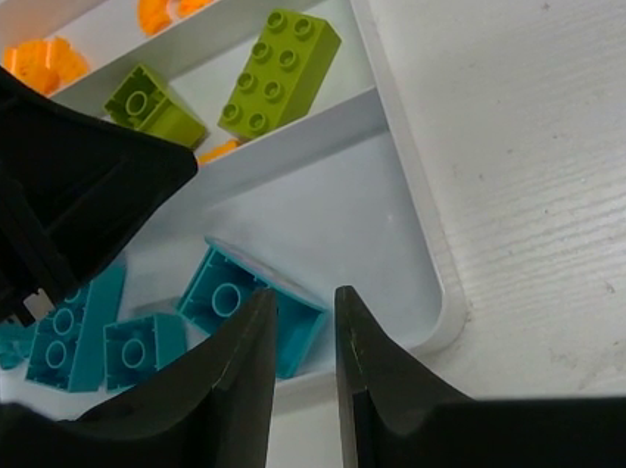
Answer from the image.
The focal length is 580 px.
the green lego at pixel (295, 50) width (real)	3.5 centimeters
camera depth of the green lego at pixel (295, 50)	26.0 centimeters
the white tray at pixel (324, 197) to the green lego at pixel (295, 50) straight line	6.7 centimeters
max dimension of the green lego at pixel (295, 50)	6.0 centimeters
